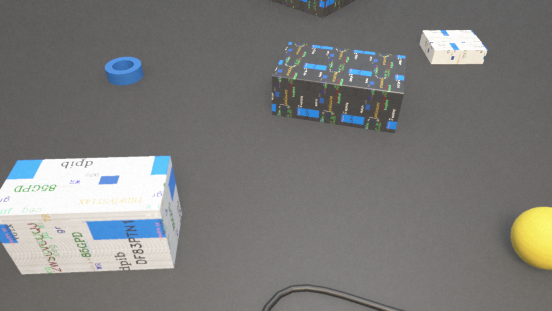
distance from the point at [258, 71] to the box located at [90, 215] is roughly 40.1 centimetres
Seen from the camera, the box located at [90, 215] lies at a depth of 36.3 centimetres.
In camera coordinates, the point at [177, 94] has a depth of 64.5 centimetres.
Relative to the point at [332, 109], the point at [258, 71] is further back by 12.1 centimetres.
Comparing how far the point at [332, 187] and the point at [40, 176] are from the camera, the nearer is the point at [40, 176].
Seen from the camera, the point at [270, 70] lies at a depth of 70.1 centimetres.
